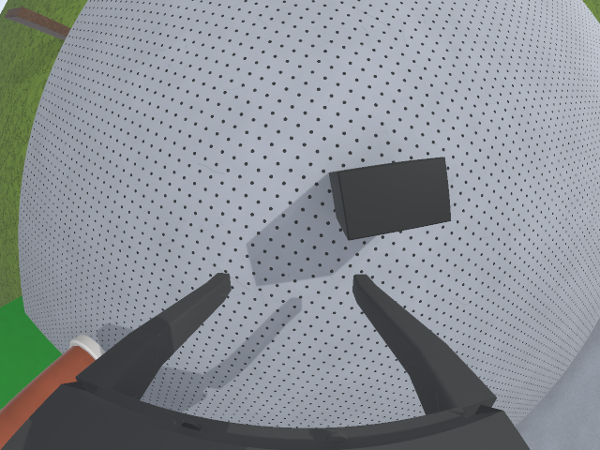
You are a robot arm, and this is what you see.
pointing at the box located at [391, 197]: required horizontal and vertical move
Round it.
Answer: Right by 5 cm / up by 6 cm
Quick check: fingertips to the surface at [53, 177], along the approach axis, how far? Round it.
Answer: Roughly 6 cm
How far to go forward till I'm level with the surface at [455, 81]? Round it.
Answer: Roughly 5 cm
